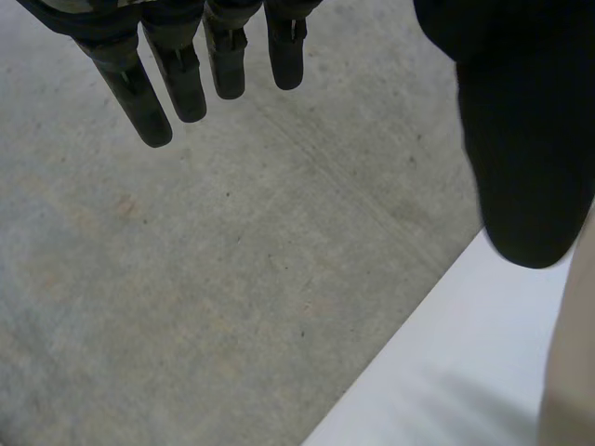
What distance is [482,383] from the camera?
1.007 feet

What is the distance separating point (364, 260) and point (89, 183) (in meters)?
0.414

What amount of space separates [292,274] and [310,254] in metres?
0.039

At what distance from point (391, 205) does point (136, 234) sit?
0.377 meters

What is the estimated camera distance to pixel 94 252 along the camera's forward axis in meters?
0.509

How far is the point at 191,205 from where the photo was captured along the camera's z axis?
52.8cm

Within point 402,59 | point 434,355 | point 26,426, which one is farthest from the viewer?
point 402,59

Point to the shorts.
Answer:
(571, 372)

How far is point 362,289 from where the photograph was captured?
53.8 cm

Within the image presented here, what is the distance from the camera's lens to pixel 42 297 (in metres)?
0.496

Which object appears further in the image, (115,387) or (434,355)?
(115,387)

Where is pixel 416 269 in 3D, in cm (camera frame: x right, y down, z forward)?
(17.7, 6.6, 54.9)

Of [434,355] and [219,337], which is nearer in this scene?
[434,355]

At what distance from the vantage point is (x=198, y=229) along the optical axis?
0.526 m

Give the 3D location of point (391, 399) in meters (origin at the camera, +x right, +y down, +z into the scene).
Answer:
(0.104, 0.192, 0.403)

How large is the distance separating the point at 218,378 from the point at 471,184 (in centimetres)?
47.9

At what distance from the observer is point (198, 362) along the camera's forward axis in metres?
0.505

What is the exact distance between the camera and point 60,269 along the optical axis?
0.503 m
